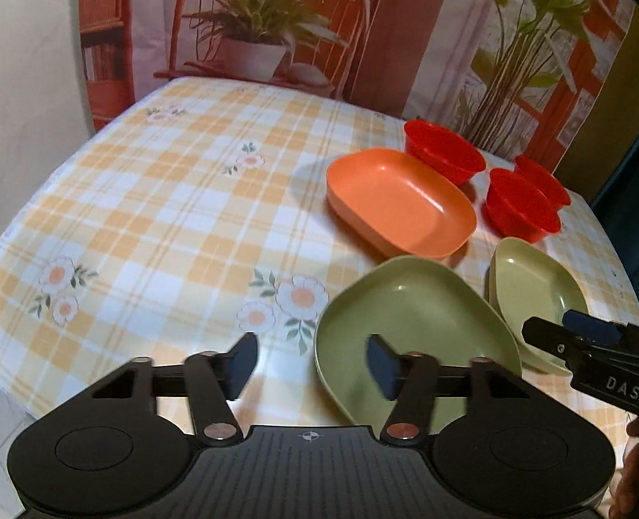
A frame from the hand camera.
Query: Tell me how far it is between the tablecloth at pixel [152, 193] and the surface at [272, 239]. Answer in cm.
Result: Somewhere around 13.8 centimetres.
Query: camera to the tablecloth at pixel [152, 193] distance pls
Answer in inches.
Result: Estimated at 11.0 inches.
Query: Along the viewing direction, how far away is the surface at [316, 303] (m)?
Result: The surface at [316, 303] sits about 0.241 metres away.
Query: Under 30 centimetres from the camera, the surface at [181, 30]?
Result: No
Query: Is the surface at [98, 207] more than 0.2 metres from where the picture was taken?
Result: Yes
